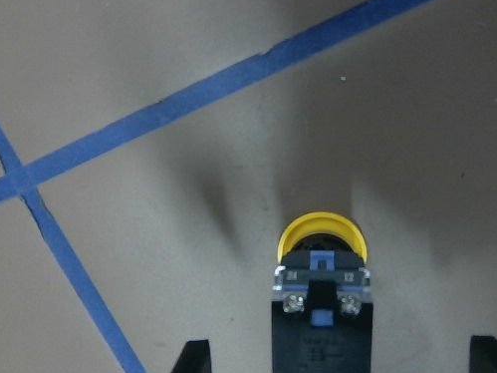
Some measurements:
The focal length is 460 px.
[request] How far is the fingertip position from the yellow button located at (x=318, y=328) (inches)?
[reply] 0.7 inches
